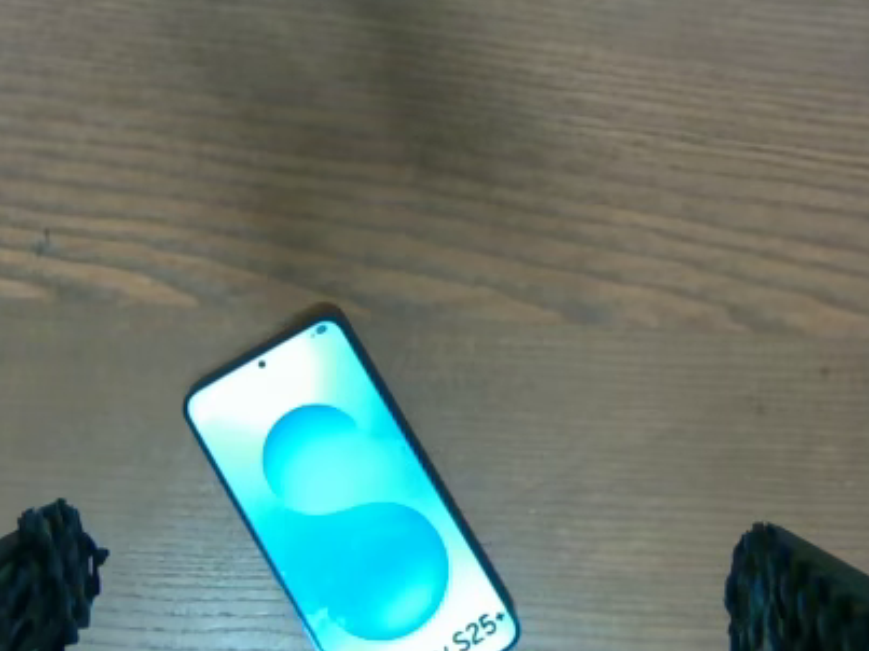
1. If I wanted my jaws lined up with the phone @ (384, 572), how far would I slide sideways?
10 mm to the left.
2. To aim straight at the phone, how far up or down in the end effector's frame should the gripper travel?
144 mm down.
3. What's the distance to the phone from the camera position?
About 282 mm.
